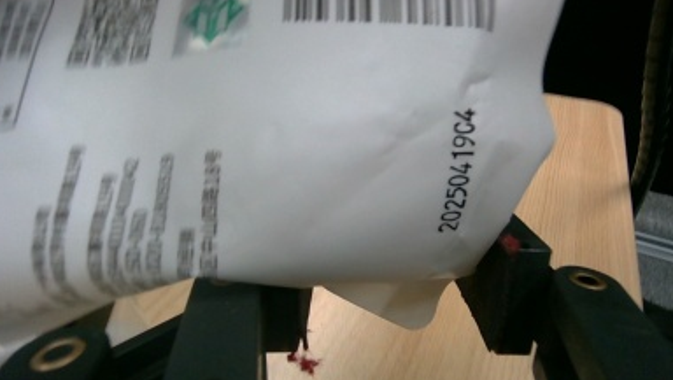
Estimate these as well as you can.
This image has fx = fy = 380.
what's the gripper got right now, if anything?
It looks to be holding a white printed package between its black jaws.
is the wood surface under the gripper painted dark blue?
No, it's a light wood colour.
From the viewpoint of this shot, is the barcode at column 391, row 2 under 100 mm away?
Yes
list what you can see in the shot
A white printed package, black gripper jaws, a light wood surface, and some small red bits near the jaws.
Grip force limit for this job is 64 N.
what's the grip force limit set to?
64 N
